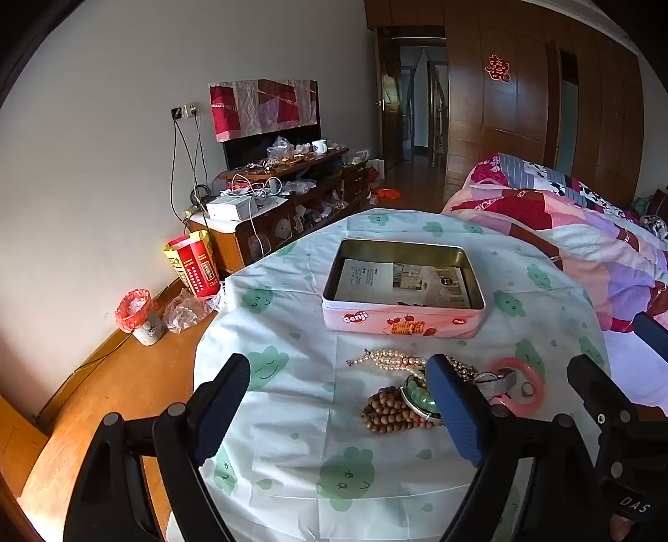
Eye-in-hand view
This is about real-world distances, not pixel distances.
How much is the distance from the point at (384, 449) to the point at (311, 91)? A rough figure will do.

about 7 feet

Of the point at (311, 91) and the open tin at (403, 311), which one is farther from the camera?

the point at (311, 91)

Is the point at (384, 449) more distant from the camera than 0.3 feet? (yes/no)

yes

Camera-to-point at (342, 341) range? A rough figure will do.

about 1 foot

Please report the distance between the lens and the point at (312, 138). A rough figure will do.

about 6 feet

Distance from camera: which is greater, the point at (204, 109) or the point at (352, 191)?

the point at (352, 191)

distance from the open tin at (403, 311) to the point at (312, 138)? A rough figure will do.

about 6 feet

